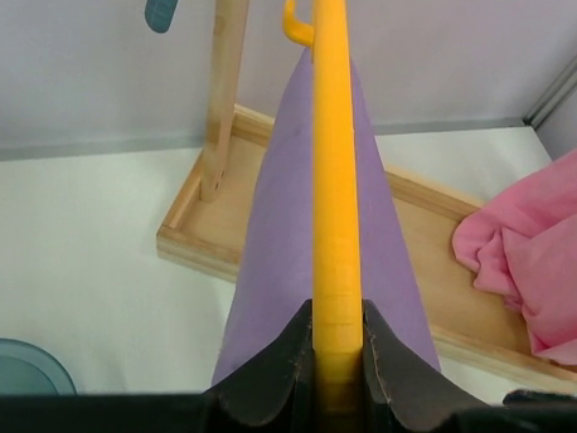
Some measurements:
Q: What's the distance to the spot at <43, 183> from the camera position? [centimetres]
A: ~64.4 centimetres
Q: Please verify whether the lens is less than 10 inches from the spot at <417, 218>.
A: no
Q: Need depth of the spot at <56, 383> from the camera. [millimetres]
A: ~449 millimetres
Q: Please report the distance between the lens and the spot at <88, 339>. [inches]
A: ~21.7 inches
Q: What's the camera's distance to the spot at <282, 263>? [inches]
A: ~7.7 inches
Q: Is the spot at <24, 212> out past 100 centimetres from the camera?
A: no
